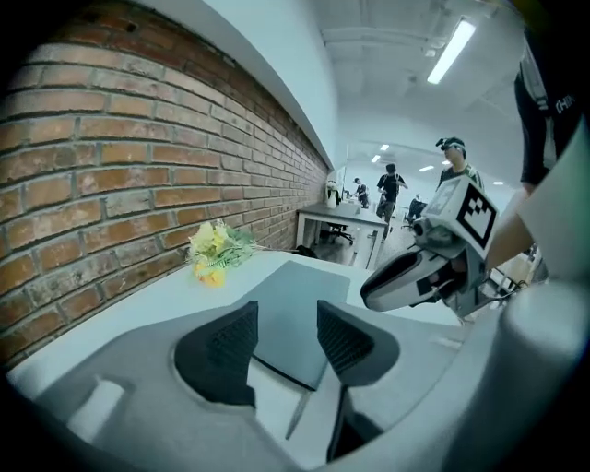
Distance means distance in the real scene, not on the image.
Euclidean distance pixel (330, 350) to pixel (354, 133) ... 3.33 meters
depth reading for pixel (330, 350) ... 0.07 meters
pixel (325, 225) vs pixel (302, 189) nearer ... Pixel (302, 189)
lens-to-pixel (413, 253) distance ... 0.15 meters
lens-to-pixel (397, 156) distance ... 3.19 meters
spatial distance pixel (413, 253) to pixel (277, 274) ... 0.24 meters
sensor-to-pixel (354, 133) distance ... 2.32 meters
